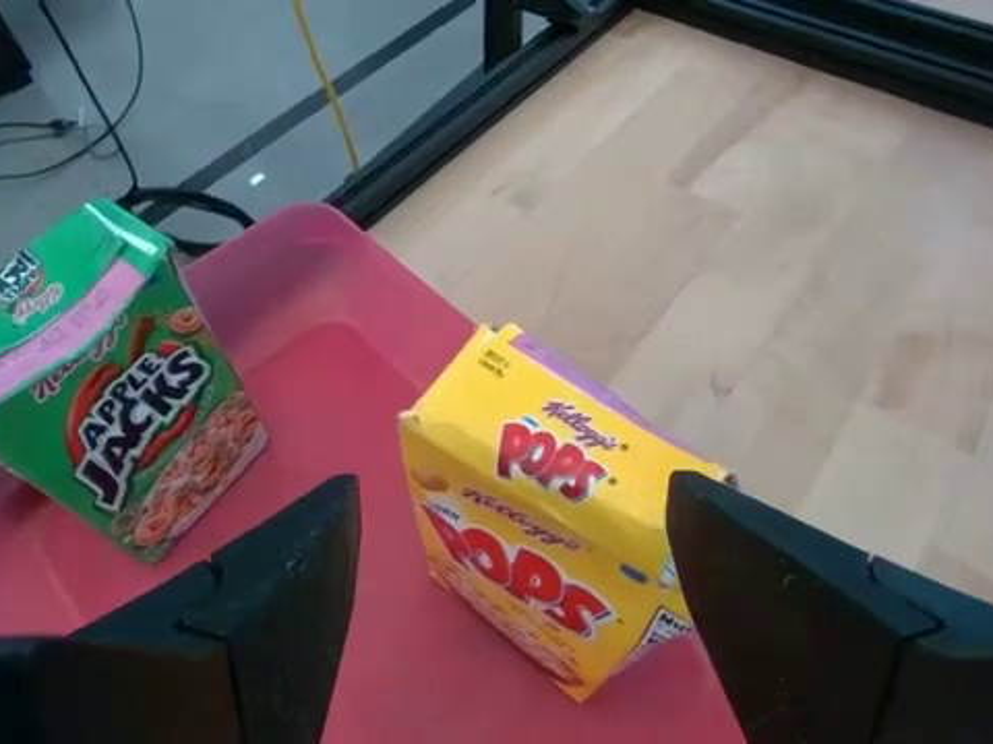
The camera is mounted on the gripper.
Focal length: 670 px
Question: Are you pointing at the green packet closely enough that the miss is under 0.048 metres? Reply YES or NO.
Answer: NO.

Question: What advance is still needed to bring the fingertips level with the yellow cereal box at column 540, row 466 (metres)? Digits only.
Answer: 0.04

Question: What lateral offset do the fingertips have to make up to be aligned with the yellow cereal box (metres)? Digits only. Count left as positive.
Answer: -0.01

Question: How far do I shift left or right to line up with the pink tray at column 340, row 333 (metres)? Digits only. Positive means left.
Answer: +0.06

Question: Tell me how much farther the gripper must advance to line up with the green packet. [metres] Digits only.
Answer: 0.08

